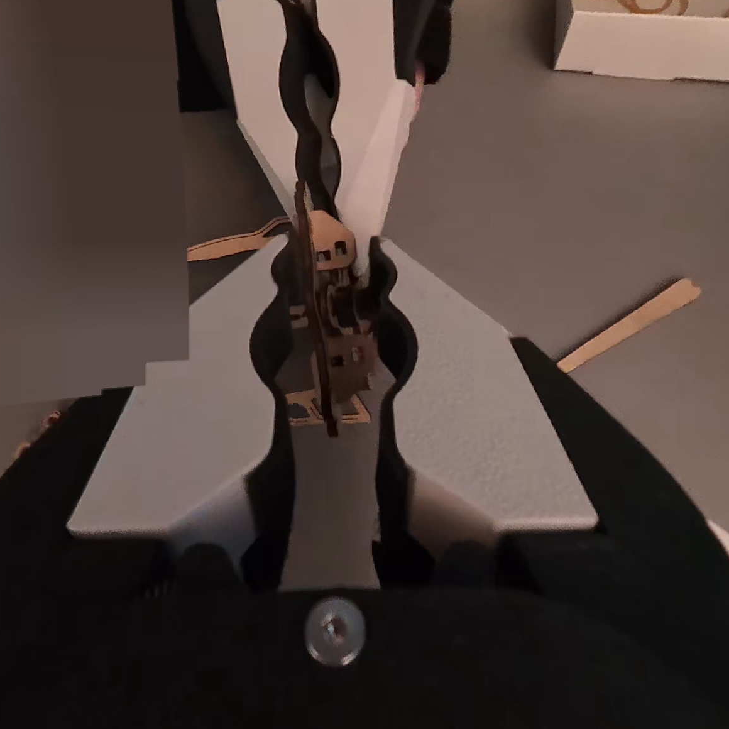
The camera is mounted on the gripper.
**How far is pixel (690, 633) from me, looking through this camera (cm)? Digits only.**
6.1

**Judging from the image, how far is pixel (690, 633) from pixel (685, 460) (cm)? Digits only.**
14.8

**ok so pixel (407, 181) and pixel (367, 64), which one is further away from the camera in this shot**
pixel (407, 181)

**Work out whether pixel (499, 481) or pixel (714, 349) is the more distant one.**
pixel (714, 349)

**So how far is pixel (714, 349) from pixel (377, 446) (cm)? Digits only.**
13.2

